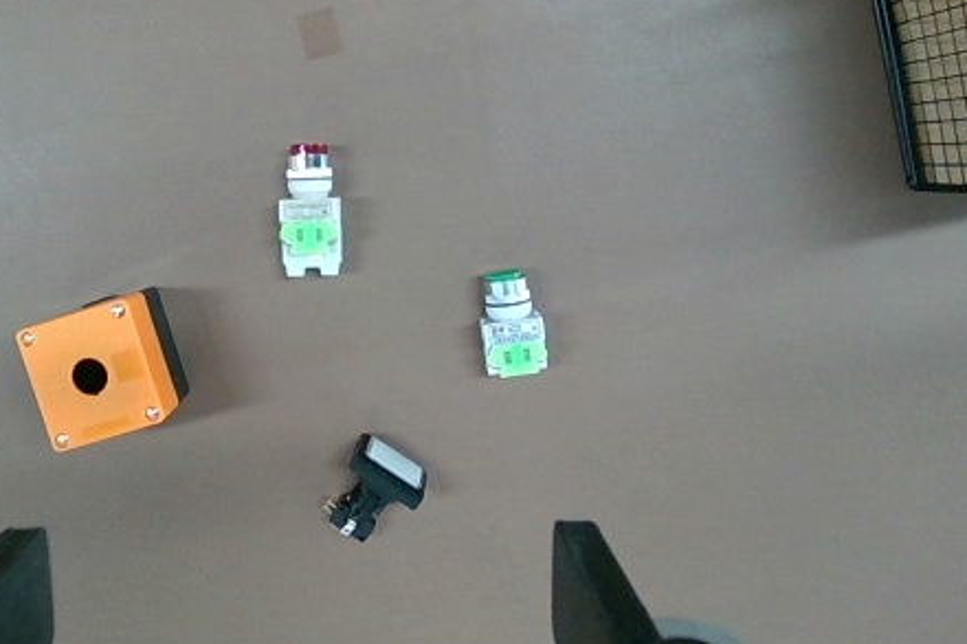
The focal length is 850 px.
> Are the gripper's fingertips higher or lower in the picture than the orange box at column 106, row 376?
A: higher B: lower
B: lower
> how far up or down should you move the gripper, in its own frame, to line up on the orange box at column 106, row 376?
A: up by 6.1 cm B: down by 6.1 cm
B: down by 6.1 cm
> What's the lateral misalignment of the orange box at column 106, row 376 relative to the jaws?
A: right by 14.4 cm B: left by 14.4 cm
B: left by 14.4 cm
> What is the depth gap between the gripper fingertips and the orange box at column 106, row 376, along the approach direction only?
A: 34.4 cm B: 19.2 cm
A: 34.4 cm
